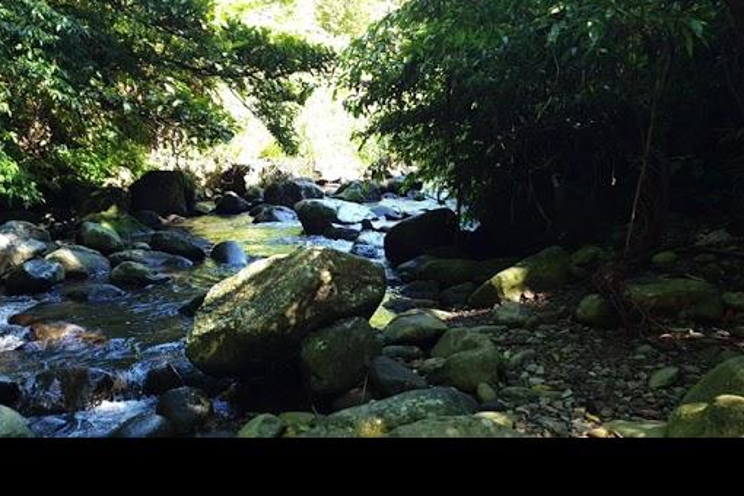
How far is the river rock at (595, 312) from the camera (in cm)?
456.2
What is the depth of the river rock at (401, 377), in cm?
411.3
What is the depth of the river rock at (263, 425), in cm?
359.4
